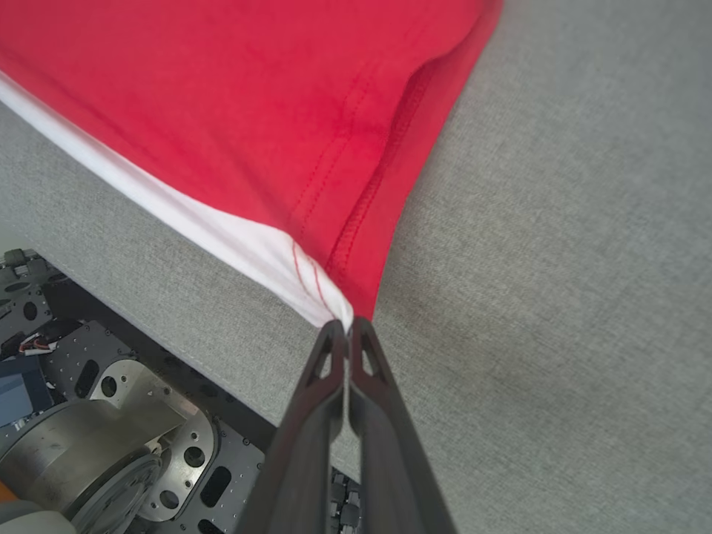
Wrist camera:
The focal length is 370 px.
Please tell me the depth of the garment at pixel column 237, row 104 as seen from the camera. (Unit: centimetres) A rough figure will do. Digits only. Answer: 17
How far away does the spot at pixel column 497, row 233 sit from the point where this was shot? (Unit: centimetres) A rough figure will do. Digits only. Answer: 16
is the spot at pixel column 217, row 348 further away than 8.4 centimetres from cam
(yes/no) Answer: Yes
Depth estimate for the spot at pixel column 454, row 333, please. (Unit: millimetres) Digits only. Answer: 162
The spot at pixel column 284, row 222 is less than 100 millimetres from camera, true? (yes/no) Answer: No
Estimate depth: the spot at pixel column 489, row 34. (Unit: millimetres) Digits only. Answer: 161
